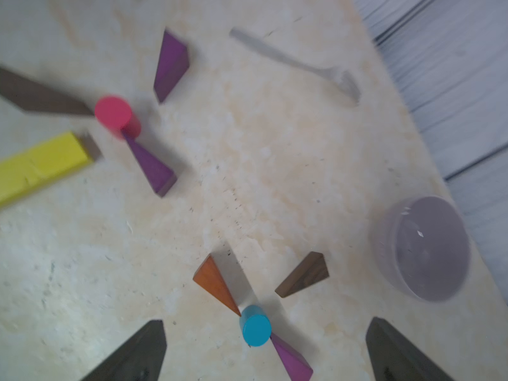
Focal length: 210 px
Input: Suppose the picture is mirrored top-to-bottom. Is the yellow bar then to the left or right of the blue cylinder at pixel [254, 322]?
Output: Left
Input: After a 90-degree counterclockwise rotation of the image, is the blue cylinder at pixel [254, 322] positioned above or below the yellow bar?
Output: Above
